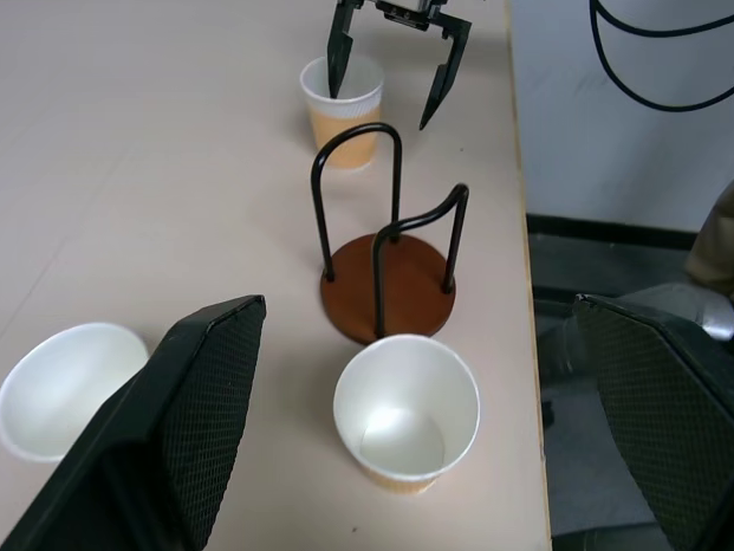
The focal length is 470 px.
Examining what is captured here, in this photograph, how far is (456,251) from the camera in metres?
0.318

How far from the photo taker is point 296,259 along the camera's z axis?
0.385 metres

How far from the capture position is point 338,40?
366 mm

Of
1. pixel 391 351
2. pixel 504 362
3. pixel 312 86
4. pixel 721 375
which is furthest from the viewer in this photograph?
pixel 312 86

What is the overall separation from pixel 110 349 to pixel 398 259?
212 millimetres

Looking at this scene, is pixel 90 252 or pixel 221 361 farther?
pixel 90 252

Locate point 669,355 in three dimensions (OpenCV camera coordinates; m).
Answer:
(0.047, 0.012, 0.071)

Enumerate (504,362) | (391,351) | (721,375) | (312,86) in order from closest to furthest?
(721,375), (391,351), (504,362), (312,86)

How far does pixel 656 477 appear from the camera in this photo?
7.4cm

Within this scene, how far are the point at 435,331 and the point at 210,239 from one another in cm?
20.6

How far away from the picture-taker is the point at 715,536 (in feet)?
0.206

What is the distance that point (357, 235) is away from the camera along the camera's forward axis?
0.396 metres

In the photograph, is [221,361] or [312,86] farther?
[312,86]

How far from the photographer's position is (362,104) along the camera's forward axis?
38.5 cm

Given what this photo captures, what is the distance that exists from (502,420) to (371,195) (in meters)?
0.219

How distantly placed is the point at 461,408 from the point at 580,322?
0.584ft

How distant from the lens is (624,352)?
0.275 feet

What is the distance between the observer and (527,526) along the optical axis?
0.277m

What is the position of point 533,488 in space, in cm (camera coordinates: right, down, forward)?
(10.4, 13.4, 28.9)

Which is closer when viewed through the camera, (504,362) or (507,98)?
(504,362)

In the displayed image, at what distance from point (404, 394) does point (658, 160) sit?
33.89 inches

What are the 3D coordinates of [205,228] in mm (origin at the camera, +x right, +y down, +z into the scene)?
(-141, -41, 407)

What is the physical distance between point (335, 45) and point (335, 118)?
57 millimetres
